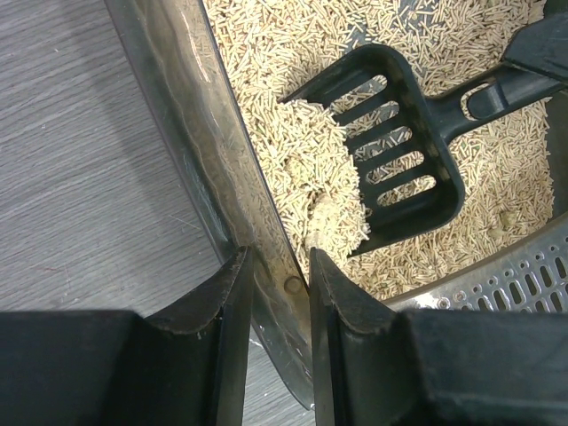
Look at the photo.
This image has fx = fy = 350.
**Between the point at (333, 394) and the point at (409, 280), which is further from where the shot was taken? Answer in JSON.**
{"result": "point at (409, 280)"}

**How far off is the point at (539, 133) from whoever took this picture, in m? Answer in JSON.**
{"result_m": 0.242}

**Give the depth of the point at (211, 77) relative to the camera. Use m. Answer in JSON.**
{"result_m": 0.122}

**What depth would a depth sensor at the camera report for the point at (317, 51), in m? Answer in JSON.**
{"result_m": 0.198}

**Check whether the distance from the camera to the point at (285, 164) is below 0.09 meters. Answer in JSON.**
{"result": false}

